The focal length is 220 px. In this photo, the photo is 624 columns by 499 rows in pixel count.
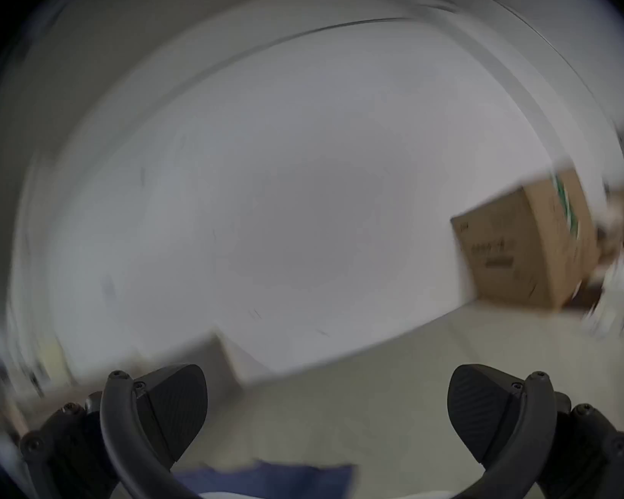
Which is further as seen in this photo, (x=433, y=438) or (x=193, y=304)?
(x=193, y=304)

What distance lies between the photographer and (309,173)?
1.217 meters

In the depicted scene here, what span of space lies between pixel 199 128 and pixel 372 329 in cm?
181.8

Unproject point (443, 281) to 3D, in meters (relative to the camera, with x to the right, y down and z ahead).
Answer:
(0.754, 0.177, 1.083)

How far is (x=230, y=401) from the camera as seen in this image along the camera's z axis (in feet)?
2.682

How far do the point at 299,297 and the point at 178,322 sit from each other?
0.843 metres

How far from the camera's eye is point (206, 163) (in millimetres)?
1301

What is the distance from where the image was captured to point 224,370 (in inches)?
41.99

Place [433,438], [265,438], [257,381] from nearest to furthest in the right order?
[433,438]
[265,438]
[257,381]

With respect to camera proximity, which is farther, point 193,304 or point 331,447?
point 193,304

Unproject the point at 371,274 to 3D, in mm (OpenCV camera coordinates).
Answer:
(317, 132, 1129)

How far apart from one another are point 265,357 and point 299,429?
2.158ft

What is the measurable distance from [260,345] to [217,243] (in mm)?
648

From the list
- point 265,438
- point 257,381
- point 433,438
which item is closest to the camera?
point 433,438

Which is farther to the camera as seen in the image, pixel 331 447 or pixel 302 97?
pixel 302 97

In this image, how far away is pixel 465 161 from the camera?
1129 millimetres

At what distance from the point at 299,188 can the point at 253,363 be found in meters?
1.054

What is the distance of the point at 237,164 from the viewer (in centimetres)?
127.2

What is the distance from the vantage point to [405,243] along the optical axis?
112.8 cm

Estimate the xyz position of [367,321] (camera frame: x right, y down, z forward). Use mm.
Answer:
(298, 387, 1102)

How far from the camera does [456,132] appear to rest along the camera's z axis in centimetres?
114.5

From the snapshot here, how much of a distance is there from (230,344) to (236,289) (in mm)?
336

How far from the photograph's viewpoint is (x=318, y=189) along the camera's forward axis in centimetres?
120.2
